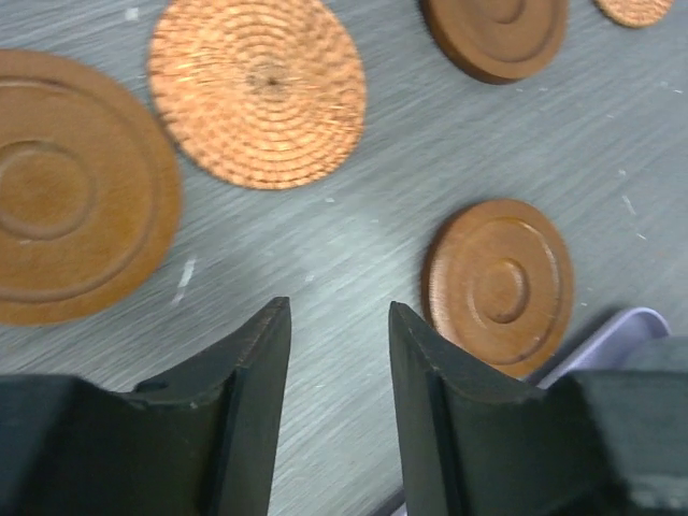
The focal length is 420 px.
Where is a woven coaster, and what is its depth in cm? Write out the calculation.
Location: (256, 90)
Opposite edges: (153, 94), (366, 94)
Apparent size = 366 - 153 = 213 px
Physical size: about 10.5 cm
Depth = focal length * physical size / apparent size = 420 * 10.5 / 213 = 20.7 cm
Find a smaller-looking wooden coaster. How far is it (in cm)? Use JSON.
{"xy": [497, 284], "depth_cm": 25.7}
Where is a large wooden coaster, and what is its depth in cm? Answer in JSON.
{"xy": [65, 205], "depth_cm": 17.3}
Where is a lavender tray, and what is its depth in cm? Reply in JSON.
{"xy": [629, 328], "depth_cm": 29.4}
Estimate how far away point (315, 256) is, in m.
0.220
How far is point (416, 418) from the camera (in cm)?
10.0
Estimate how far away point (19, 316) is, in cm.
16.4
